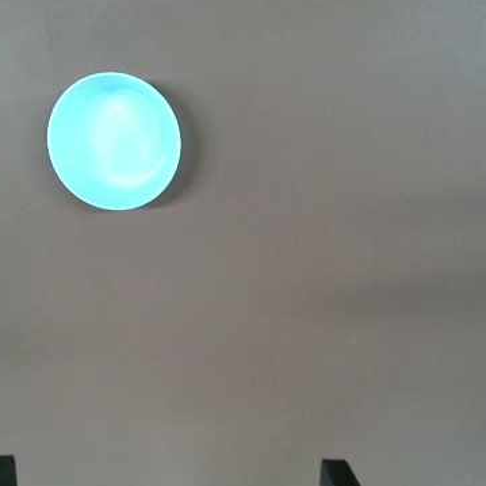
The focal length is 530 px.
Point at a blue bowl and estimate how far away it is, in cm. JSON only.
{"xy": [113, 126], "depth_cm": 49.9}
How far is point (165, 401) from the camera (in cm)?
60.1
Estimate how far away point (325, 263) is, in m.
0.542
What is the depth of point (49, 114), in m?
0.502
